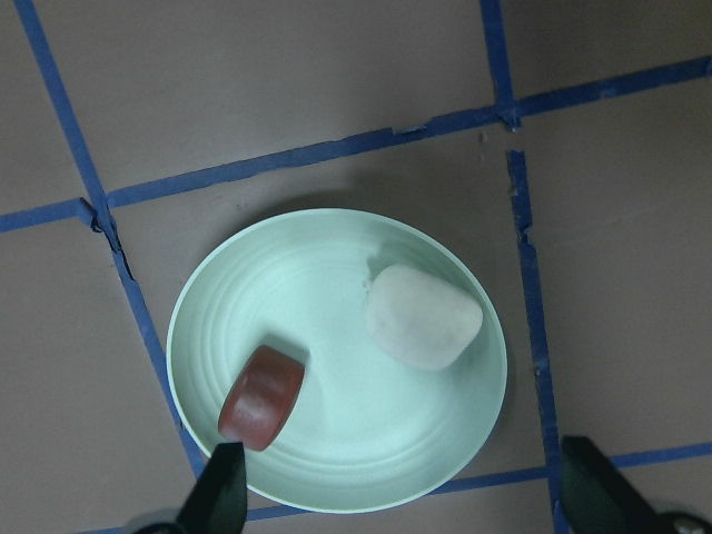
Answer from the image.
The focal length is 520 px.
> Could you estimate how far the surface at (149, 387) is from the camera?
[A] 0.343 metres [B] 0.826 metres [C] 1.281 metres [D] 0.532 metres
[A] 0.343 metres
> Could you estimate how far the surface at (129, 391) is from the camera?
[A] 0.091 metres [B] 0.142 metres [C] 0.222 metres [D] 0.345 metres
[D] 0.345 metres
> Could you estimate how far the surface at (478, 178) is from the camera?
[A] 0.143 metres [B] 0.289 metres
[B] 0.289 metres
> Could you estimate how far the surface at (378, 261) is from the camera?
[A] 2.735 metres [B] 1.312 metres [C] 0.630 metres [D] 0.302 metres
[D] 0.302 metres
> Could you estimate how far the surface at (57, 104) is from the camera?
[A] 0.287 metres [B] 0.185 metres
[A] 0.287 metres
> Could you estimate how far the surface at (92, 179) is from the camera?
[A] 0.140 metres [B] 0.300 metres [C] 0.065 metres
[B] 0.300 metres
